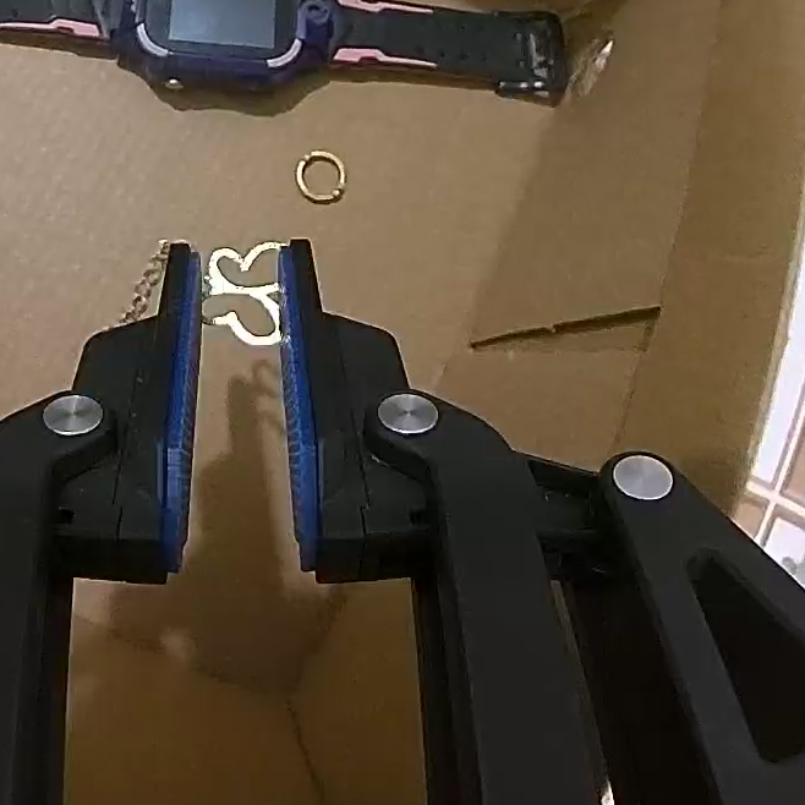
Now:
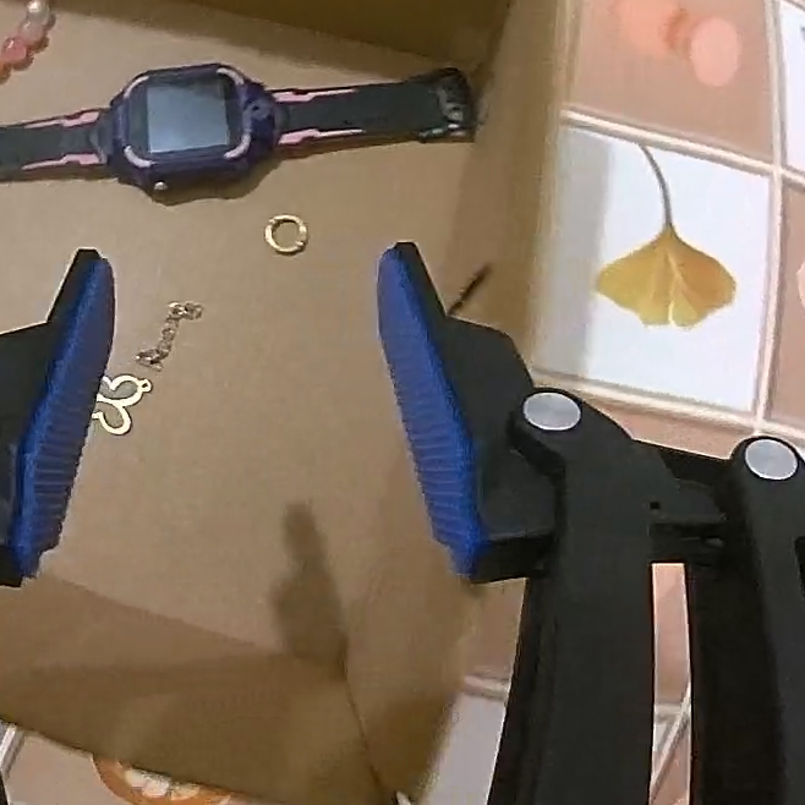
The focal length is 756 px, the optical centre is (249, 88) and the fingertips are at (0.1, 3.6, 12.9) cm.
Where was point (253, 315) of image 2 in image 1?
[261, 272]
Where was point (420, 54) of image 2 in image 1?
out of view
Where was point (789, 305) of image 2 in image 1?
out of view
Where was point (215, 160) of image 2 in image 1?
[253, 66]
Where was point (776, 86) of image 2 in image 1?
out of view
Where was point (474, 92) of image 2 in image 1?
[568, 47]
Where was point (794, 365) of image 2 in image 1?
out of view
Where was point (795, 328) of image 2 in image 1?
out of view
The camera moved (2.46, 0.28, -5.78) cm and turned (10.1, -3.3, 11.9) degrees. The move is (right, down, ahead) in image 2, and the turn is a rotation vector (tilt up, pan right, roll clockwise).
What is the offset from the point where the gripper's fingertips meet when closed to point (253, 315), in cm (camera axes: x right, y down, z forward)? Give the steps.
Same point in image 1: (261, 272)
Lens distortion: small
Corrected for the turn = (261, 272) rotated by (-10.1, 3.3, -11.9) degrees = (361, 410)
Shift in x = 361 − 253 = 108 px
Pixels from centre = 361 − 249 = 112 px
Depth = (focal length × move right − pixels from centre × move ahead) ÷ shift = (756 × 2.46 − 112 × (-5.78)) ÷ 108 = (1859.76 − (-647.36)) ÷ 108 = 2507.12 ÷ 108 = 23.2 cm
Right of the camera ≈ 0.1 cm
Down from the camera ≈ 7.2 cm
Offset = (right, down, depth) − fingertips = (0.1, 7.2, 23.2) − (0.1, 3.6, 12.9) = (0.0, 3.6, 10.3) cm
Between the fingers? no
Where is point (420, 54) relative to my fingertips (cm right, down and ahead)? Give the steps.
Same point in image 1: out of view, so can't triangulate
Estimated depth ≈ 27.1 cm
Right of the camera = (x − centre x) × depth ÷ focal length = (420 − 249) × 27.1 ÷ 756 = 6.1 cm
Down from the camera = (y − centre y) × depth ÷ focal length = (54 − 88) × 27.1 ÷ 756 = -1.2 cm
Offset = (right, down, depth) − fingertips = (6.1, -1.2, 27.1) − (0.1, 3.6, 12.9) = (6.0, -4.8, 14.2) cm
Between the fingers? no
